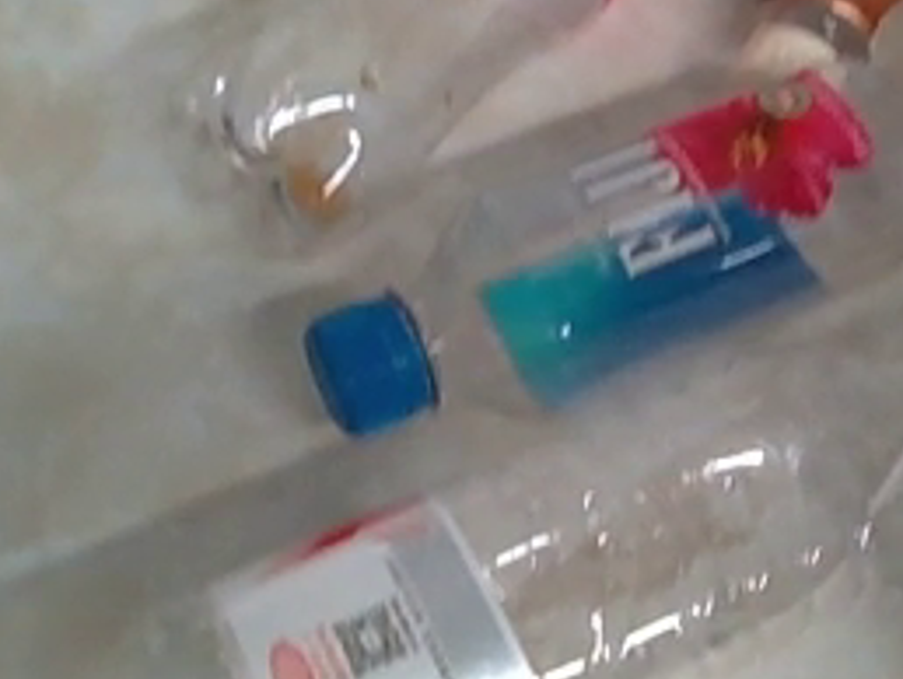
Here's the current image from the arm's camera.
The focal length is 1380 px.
In this photo, which way should my eyes move to go from the blue-capped bottle seen at x=652, y=222 to the blue cap seen at x=365, y=348, right or left?
left
Is it untrue that the blue-capped bottle seen at x=652, y=222 is not left of the blue cap seen at x=365, y=348?
no
If you swept your eyes up from the bottom edge of the picture, which of the blue-capped bottle seen at x=652, y=222 or the blue cap seen at x=365, y=348 would you come to first?
the blue cap
